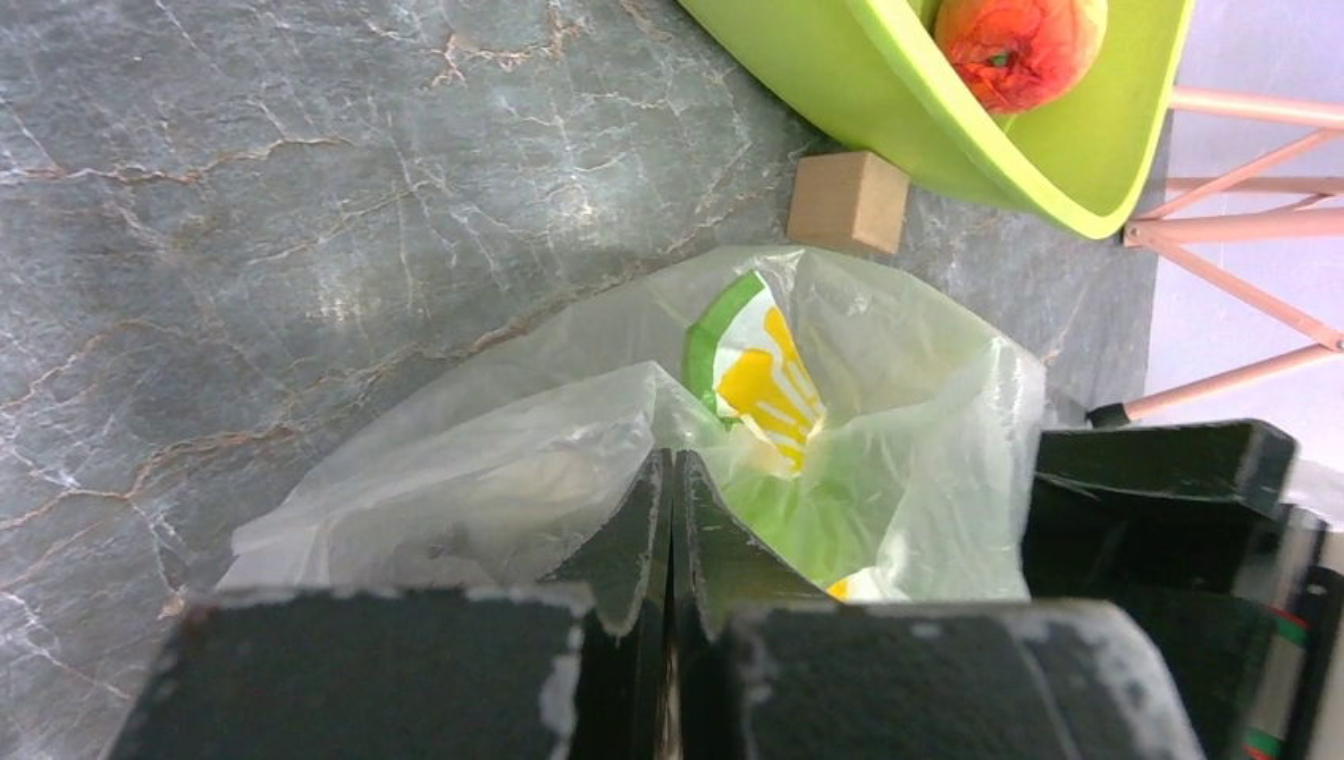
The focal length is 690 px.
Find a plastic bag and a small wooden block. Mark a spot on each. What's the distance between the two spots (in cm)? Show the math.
Plastic bag: pixel (460, 497), depth ≈ 16.3 cm
Small wooden block: pixel (847, 209), depth ≈ 23.5 cm
Gap in the image plane ≈ 14.0 cm
Depth gap = 23.5 - 16.3 = 7.2 cm
Total distance = sqrt(gap in the image plane^2 + depth gap^2) = sqrt(14.0^2 + 7.2^2) = 15.7 cm
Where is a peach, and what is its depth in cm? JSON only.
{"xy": [1019, 46], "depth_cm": 26.5}
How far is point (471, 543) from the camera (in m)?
0.164
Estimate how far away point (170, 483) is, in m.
0.137
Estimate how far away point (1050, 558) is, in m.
0.203
